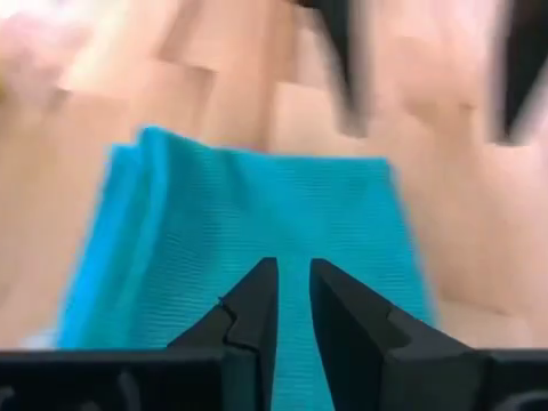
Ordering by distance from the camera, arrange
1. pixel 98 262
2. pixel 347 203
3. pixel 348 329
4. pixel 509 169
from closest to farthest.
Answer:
pixel 348 329, pixel 98 262, pixel 347 203, pixel 509 169

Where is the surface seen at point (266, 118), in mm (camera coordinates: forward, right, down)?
(221, -5, -52)

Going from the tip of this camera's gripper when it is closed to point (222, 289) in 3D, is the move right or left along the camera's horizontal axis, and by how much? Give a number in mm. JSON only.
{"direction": "left", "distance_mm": 27}

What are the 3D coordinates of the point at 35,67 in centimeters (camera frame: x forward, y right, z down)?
(21.4, -14.2, -8.2)

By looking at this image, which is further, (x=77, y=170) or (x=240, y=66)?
(x=240, y=66)

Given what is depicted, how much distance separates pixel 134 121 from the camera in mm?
202

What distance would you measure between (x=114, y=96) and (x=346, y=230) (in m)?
0.152

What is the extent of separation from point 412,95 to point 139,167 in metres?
0.192

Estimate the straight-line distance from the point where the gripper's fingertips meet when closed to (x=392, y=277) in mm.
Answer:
64

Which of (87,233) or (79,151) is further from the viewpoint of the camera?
(79,151)

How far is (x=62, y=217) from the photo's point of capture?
0.161 meters

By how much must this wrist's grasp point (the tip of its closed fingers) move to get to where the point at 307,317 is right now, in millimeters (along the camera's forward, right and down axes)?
(33, 7, 23)

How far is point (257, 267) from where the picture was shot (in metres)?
0.097

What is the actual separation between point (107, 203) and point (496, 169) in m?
0.221

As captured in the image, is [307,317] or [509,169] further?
[509,169]

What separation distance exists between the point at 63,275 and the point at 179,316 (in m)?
0.054

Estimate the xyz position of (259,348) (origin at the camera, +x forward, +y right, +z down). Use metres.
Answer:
(0.059, -0.002, 0.023)

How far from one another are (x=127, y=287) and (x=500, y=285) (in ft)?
0.559

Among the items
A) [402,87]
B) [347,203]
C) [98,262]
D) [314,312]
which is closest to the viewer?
[314,312]

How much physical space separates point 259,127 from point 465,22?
25.0 centimetres

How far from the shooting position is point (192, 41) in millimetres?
254

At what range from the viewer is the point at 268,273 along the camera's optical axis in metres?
0.092

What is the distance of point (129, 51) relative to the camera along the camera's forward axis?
23.7 centimetres

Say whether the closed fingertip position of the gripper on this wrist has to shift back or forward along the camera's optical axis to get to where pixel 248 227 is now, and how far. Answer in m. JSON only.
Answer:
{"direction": "forward", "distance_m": 0.052}

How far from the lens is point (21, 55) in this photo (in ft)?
0.715

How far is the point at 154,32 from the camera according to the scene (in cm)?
25.3

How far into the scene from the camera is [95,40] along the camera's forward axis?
0.781 feet
